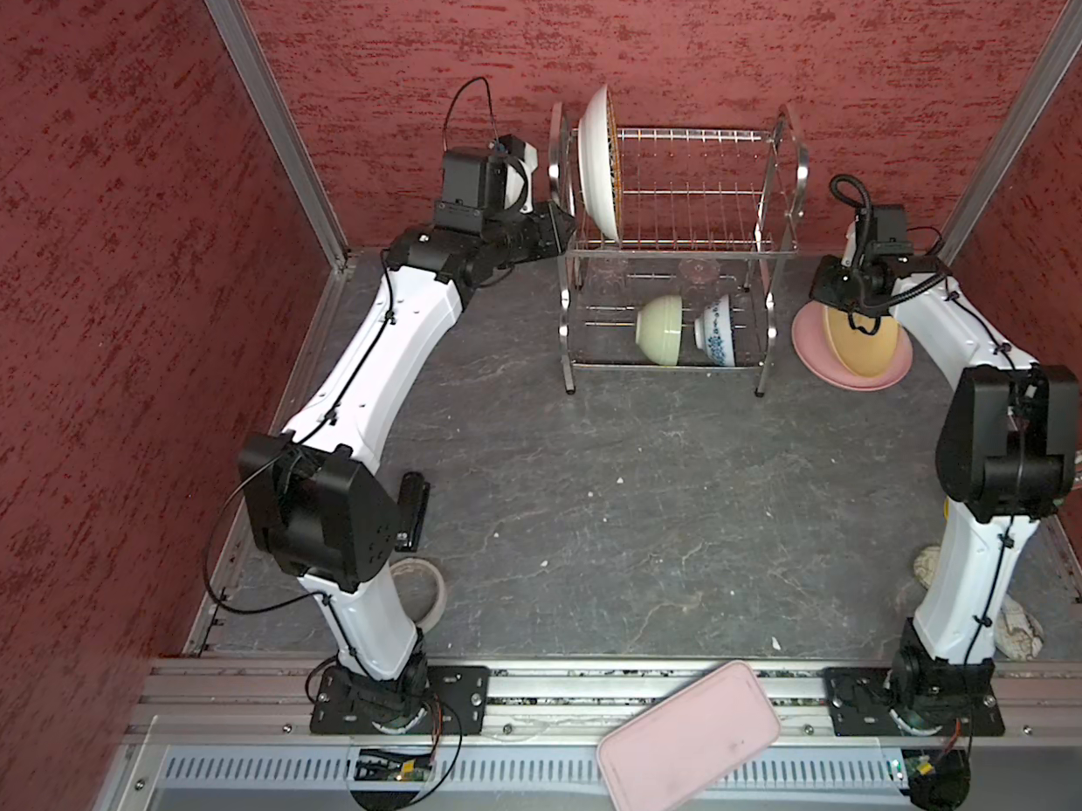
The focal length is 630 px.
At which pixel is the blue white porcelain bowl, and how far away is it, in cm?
(713, 333), 94.6 cm
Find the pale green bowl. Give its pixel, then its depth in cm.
(658, 327), 94.8 cm
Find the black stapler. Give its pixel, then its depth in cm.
(415, 489), 90.5 cm
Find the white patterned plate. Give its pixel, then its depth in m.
(595, 140), 0.749 m
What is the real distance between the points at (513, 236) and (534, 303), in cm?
46.7
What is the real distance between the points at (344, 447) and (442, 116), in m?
0.705
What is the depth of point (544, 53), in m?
0.943
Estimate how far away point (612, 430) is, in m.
0.995
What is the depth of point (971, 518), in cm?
57.2
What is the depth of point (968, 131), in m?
1.061
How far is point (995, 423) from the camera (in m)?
0.544
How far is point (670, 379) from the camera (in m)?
1.054
